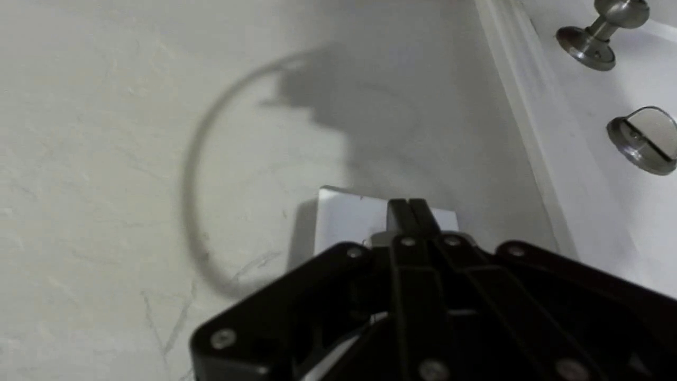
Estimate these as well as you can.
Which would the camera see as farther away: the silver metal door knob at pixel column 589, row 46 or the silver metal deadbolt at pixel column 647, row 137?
The silver metal door knob.
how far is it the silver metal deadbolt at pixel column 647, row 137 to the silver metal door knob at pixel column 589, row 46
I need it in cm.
Roughly 13.2 cm.
